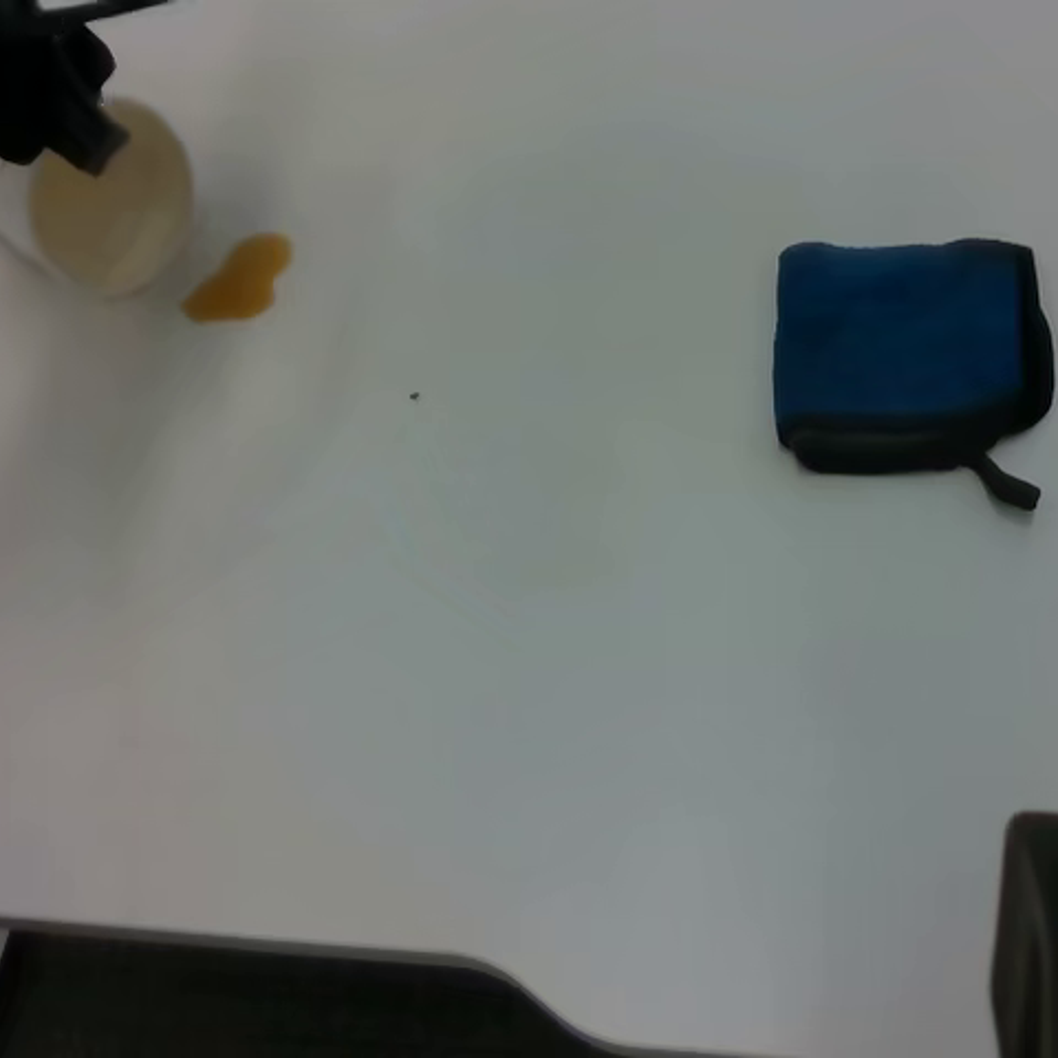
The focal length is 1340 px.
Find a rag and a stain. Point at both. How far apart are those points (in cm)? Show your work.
Rag: pixel (909, 353), depth ~ 57.5 cm
Stain: pixel (239, 281), depth ~ 63.7 cm
Difference in the image plane ~ 30.8 cm
Depth difference = 63.7 - 57.5 = 6.2 cm
Straight-line distance = sqrt(difference in the image plane**2 + depth difference**2) = sqrt(30.8**2 + 6.2**2) = 31.4 cm
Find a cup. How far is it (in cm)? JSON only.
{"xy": [98, 199], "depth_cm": 59.6}
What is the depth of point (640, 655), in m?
0.523
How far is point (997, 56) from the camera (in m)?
0.689
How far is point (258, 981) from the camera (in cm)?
47.1
